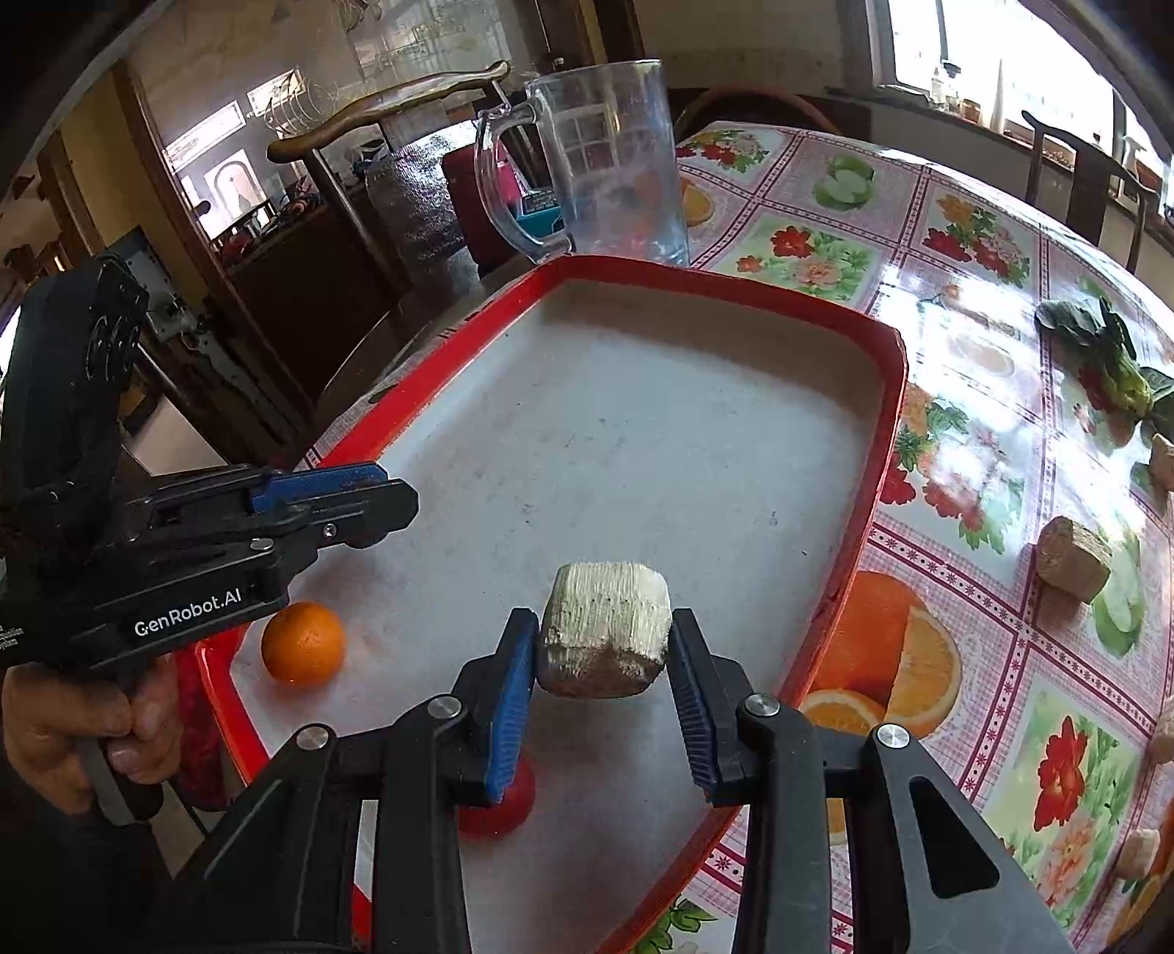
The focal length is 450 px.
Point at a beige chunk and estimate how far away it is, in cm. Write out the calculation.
Pixel: (609, 614)
Opposite edges: (603, 563), (603, 697)
Apparent span = 697 - 563 = 134 px
Real span ~ 3.4 cm
Distance from the camera = focal length * real span / apparent span = 450 * 3.4 / 134 = 11.4 cm
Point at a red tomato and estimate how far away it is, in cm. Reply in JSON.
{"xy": [478, 823], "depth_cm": 9.6}
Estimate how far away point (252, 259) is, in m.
0.707
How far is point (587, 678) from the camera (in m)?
0.104
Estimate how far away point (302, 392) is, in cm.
100.3
